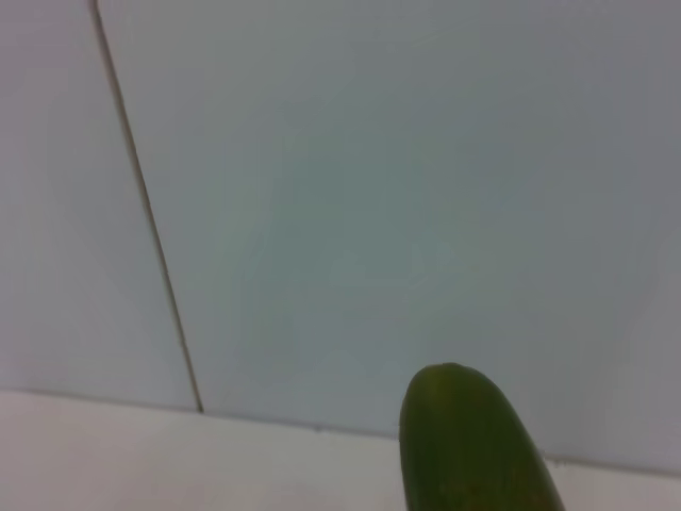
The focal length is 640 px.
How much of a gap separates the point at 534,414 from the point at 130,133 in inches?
9.60

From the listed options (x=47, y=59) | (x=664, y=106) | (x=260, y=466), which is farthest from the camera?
(x=260, y=466)

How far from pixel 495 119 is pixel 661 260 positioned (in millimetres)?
93

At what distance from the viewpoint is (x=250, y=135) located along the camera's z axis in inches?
11.38

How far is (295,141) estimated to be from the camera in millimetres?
285

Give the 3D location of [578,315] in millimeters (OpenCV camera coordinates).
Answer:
(106, 27, 297)

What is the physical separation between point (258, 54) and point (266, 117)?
0.088 feet

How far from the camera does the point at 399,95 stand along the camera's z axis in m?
0.263

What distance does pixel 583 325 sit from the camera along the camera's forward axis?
29.9cm

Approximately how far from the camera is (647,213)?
264 mm

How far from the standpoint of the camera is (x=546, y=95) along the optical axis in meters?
0.249

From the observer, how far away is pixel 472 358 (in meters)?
0.324

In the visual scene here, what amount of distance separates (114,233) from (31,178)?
0.049 metres

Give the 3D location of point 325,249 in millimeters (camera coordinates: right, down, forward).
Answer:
(-11, -4, 312)

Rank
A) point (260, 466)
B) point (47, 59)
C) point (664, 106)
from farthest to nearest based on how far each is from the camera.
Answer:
point (260, 466), point (47, 59), point (664, 106)

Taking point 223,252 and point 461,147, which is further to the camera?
point 223,252

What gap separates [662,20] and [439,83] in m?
0.080

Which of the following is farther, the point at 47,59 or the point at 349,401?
the point at 349,401

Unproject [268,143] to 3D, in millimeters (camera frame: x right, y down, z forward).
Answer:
(-35, -51, 289)

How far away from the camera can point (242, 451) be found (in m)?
0.366

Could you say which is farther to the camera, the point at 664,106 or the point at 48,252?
the point at 48,252

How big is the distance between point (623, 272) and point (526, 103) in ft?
0.285

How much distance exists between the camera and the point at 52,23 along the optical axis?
0.282 m
